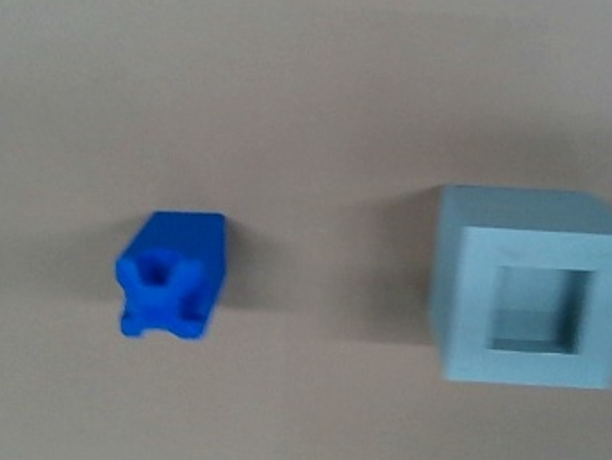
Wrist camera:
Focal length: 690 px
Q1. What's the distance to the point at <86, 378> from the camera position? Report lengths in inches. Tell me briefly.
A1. Somewhere near 18.6 in.

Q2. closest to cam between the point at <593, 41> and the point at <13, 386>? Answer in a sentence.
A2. It looks like the point at <593, 41> is nearer.

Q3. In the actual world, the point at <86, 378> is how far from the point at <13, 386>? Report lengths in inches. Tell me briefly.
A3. Just about 2.0 in.

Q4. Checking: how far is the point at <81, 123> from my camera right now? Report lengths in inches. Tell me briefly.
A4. 16.3 in, roughly.

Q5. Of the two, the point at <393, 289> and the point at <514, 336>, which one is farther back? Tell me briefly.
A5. the point at <393, 289>

